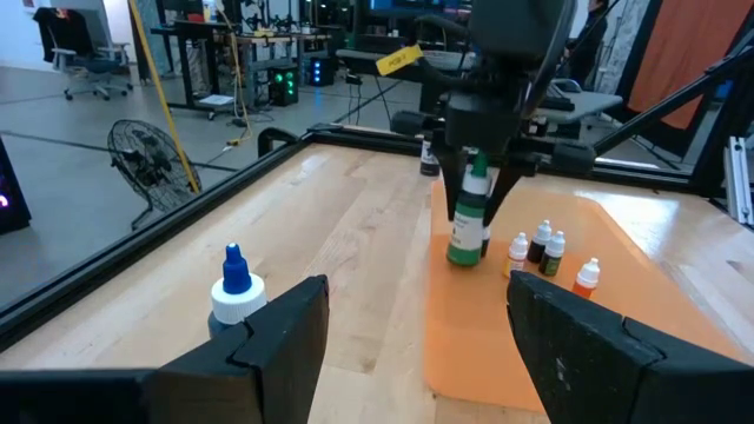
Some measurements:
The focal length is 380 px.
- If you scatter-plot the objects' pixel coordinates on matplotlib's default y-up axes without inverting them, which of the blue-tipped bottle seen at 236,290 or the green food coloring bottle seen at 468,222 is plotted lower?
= the green food coloring bottle
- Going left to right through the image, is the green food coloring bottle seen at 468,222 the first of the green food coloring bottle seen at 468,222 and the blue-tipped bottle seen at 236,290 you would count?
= no
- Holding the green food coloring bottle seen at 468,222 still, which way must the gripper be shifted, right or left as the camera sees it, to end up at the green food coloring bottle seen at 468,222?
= right
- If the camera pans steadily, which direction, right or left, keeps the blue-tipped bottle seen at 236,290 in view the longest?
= left
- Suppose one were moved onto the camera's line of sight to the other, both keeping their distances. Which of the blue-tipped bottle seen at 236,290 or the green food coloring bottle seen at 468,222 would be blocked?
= the green food coloring bottle
